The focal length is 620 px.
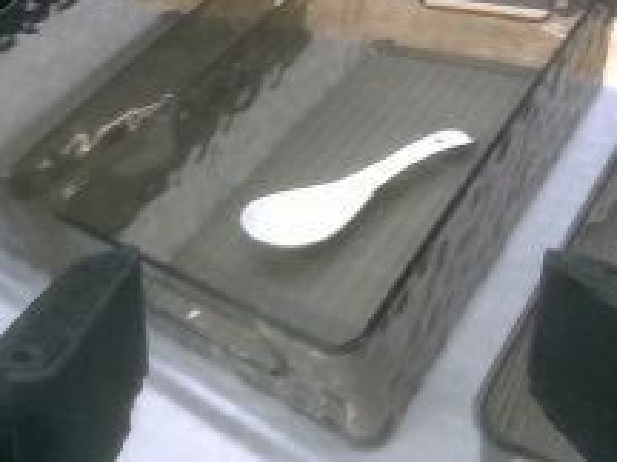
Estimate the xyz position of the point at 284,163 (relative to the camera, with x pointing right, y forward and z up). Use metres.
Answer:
(-0.015, 0.365, 0.039)

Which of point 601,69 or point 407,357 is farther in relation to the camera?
point 601,69

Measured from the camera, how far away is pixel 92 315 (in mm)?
74

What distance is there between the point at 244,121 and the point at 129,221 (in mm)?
89

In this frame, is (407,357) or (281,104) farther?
(281,104)

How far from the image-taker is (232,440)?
0.255 meters

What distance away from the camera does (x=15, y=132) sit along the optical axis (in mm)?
443

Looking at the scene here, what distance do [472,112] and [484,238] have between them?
5.07 inches

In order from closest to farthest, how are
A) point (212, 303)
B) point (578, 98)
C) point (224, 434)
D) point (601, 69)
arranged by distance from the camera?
point (212, 303) → point (224, 434) → point (578, 98) → point (601, 69)

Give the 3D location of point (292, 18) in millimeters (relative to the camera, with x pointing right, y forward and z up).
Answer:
(-9, 352, 120)

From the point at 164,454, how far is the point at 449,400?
120 millimetres

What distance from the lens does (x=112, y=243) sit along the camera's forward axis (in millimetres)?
237

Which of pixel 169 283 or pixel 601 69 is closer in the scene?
pixel 169 283

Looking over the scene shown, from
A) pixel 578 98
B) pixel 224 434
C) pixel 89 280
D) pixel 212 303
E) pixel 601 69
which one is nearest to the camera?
pixel 89 280

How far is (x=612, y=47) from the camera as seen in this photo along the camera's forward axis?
381 mm

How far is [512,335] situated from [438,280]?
0.052 meters

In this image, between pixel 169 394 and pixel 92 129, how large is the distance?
0.464 feet

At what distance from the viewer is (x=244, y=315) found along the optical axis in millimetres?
207

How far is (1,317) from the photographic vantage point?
326mm

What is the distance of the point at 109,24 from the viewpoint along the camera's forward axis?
19.11 inches

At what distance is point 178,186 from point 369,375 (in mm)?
160

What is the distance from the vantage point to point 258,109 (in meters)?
0.352

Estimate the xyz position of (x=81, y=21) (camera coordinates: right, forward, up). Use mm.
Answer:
(-171, 463, 158)
